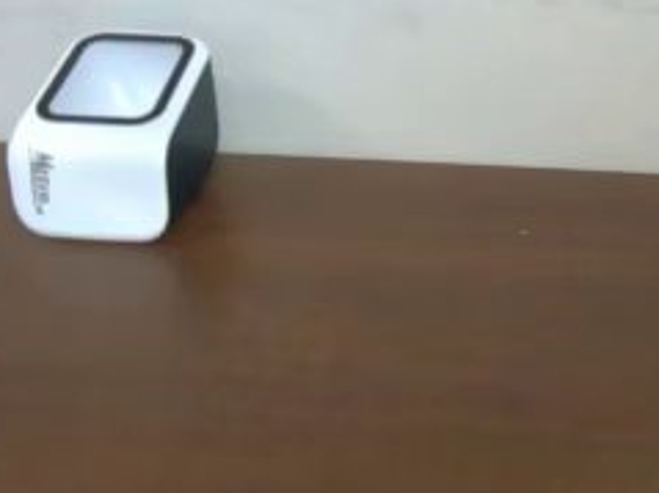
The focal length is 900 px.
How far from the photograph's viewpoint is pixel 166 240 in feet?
1.806

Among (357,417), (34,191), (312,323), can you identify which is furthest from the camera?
(34,191)

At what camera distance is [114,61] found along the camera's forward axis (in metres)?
0.588

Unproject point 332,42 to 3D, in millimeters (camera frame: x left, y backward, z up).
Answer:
(-5, -619, 137)

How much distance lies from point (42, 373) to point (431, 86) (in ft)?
1.025

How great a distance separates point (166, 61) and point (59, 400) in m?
0.244

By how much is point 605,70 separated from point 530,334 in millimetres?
236

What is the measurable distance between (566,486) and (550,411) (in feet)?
0.153

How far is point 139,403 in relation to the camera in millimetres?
413

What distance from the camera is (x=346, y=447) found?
0.374 m

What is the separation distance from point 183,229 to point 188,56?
0.358 ft

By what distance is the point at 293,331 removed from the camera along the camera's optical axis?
0.455 metres

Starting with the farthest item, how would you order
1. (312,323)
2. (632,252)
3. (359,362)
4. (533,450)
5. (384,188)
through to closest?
(384,188) → (632,252) → (312,323) → (359,362) → (533,450)

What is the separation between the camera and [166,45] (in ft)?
1.954

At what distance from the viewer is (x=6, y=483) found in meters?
0.376

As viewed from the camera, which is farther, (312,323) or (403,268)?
(403,268)

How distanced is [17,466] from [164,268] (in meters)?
0.162

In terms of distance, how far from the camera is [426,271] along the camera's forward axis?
0.499 metres

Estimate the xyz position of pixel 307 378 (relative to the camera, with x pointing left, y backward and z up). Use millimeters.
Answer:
(8, -418, -60)

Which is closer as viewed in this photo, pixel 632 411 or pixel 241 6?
pixel 632 411

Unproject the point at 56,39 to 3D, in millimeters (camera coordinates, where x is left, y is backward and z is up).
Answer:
(179, -663, 140)

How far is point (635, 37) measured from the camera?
568mm

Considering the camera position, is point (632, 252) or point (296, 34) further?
point (296, 34)
